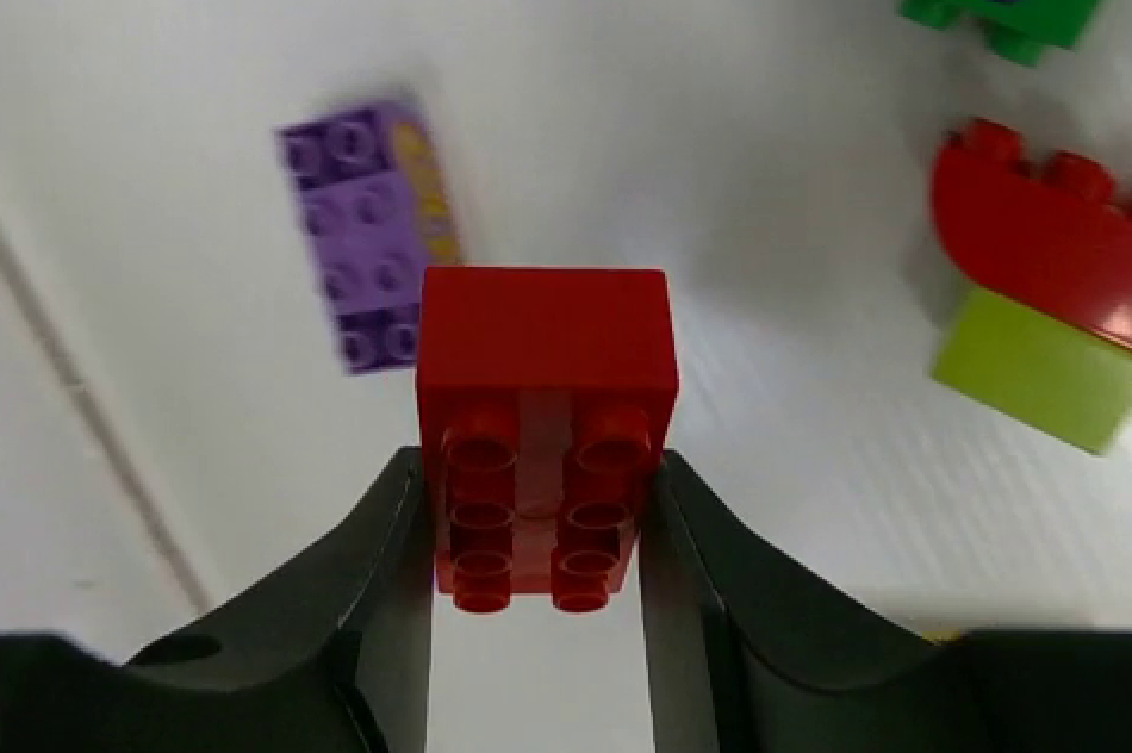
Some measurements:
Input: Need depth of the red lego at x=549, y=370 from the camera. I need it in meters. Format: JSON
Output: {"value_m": 0.111}
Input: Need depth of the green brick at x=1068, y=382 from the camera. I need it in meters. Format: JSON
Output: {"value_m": 0.159}
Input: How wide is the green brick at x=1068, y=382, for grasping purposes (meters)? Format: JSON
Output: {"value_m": 0.018}
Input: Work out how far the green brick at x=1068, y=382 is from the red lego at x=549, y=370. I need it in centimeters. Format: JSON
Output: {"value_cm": 10.1}
